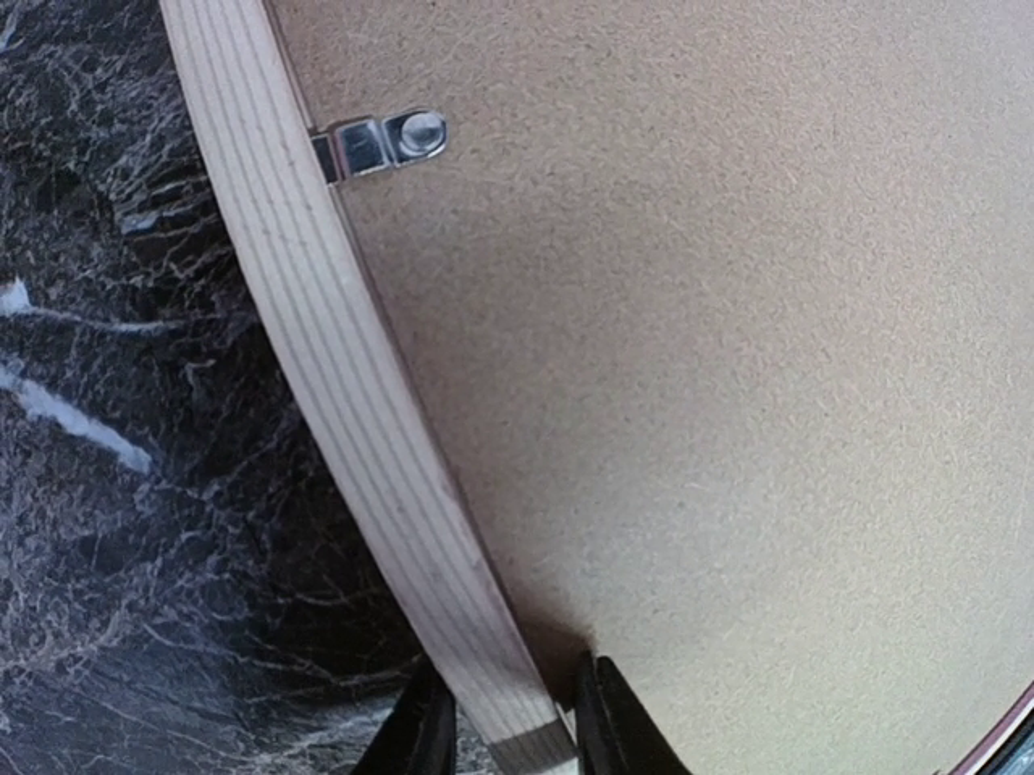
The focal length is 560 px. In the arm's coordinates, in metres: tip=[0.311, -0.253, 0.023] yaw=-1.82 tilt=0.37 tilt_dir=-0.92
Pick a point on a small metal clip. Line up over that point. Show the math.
Small metal clip: pixel (364, 146)
Going straight down, the gripper lands at: (516, 683)
Error right in the picture ≈ -0.022 m
Error up in the picture ≈ 0.094 m
Picture right, in the arm's axes = (cos(yaw), sin(yaw)) = (cos(-1.82), sin(-1.82)) = (-0.247, -0.969)
Picture up, in the arm's axes = (-sin(yaw), cos(yaw)) = (0.969, -0.247)
Move = error right * picture right + error up * picture up = -0.022 * (-0.247, -0.969) + 0.094 * (0.969, -0.247) = (0.097, -0.002) m
Goal = tip + move = (0.311, -0.253) + (0.097, -0.002) = (0.408, -0.255) m
Distance to move = sqrt(0.097^2 + (-0.002)^2) = 0.097 m
Lined up before the move (within 0.02 m)? 0.097 >= 0.02, so no
